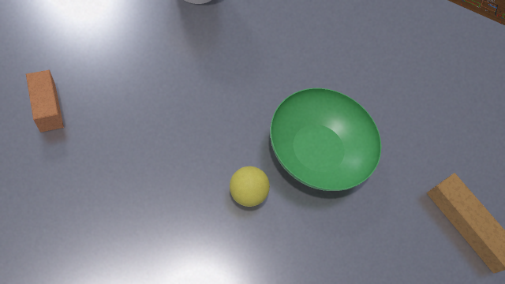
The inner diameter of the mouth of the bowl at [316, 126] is 4.7 inches.
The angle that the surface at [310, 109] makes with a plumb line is 58°.
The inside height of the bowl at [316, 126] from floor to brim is 1.1 inches.
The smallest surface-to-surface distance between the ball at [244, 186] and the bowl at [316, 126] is 0.8 inches.
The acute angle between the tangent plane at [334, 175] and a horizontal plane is 25°.
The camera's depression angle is 61°.
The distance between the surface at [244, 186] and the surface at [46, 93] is 8.6 inches.
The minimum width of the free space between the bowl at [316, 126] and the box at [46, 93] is 8.3 inches.
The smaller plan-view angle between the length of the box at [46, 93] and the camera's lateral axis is 70°.
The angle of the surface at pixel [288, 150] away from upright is 65°.
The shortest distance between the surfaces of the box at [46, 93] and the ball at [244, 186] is 7.1 inches.
